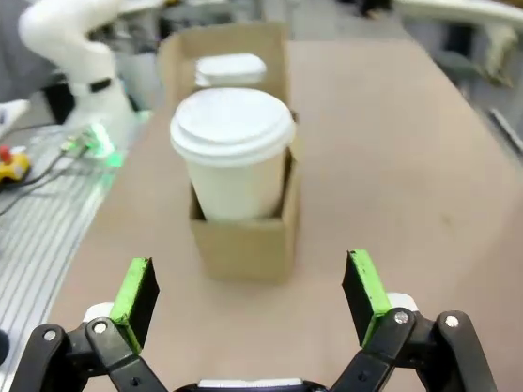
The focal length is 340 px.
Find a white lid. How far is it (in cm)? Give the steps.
Pixel: (221, 127)
Edge pixels: (170, 127), (294, 127)
Span in the image = 294 - 170 = 124 px
True span: about 8.9 cm
Distance from the camera = focal length * true span / span in the image = 340 * 8.9 / 124 = 24.4 cm
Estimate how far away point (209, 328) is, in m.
0.296
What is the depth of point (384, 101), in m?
0.543
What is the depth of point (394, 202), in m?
0.375
